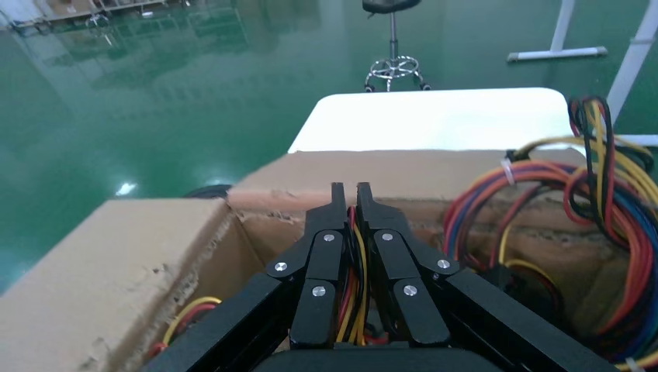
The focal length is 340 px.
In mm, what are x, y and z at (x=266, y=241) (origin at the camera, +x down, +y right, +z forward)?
(39, -48, 258)

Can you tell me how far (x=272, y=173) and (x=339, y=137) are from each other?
0.50m

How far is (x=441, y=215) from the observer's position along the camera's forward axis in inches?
7.84

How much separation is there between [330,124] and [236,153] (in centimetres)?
142.1

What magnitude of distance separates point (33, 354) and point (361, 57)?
113.40 inches

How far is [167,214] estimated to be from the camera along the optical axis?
0.835ft

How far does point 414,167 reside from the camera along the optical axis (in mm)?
243

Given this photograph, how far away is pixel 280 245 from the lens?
0.26 m

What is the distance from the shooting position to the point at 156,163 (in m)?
2.15

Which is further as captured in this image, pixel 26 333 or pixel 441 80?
pixel 441 80

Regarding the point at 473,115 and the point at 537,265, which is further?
the point at 473,115

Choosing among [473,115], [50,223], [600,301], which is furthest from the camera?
[50,223]

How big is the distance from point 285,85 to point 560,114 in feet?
7.30

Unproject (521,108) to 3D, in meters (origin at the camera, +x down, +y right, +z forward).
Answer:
(-0.177, 0.415, 0.724)

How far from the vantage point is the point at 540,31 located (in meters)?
2.48

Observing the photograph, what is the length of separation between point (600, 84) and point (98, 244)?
237.7cm

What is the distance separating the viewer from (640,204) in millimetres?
144

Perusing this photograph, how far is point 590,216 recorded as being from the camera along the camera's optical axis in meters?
0.16

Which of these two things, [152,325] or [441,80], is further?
[441,80]

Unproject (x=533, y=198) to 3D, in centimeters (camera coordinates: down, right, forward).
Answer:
(0.5, 11.0, 18.0)

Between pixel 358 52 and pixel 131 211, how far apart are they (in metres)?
2.87

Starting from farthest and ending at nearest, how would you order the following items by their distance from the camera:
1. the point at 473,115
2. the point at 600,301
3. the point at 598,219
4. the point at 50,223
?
the point at 50,223 > the point at 473,115 > the point at 600,301 > the point at 598,219

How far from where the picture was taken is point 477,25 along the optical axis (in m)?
2.78
